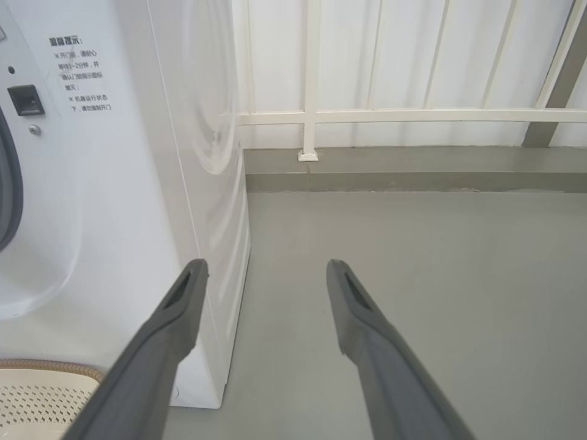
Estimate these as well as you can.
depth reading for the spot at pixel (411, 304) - 0.610 m
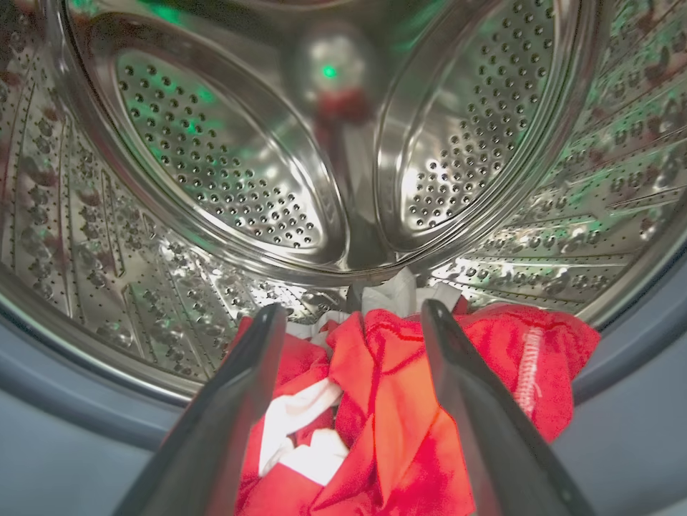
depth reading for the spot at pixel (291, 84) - 0.342 m
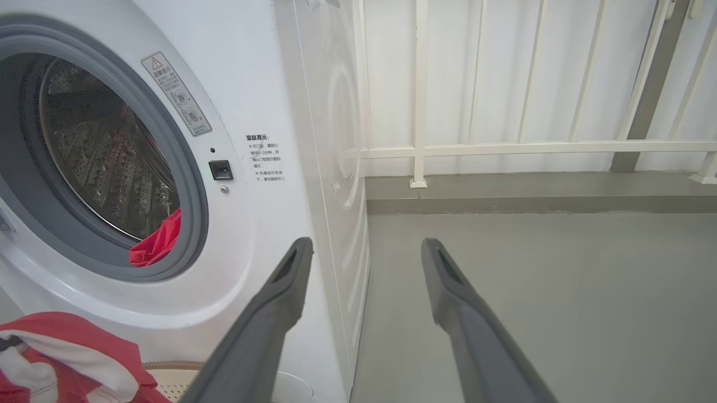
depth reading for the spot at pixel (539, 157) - 1.075 m
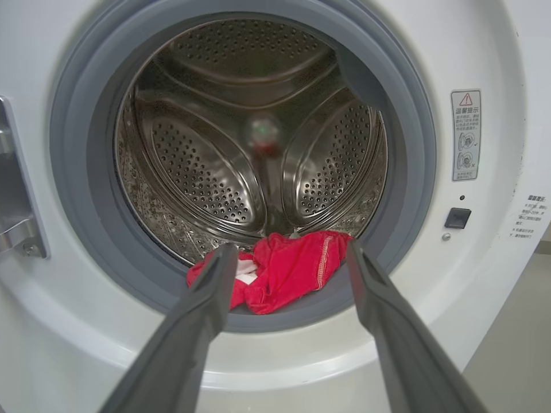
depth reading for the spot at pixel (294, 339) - 0.324 m
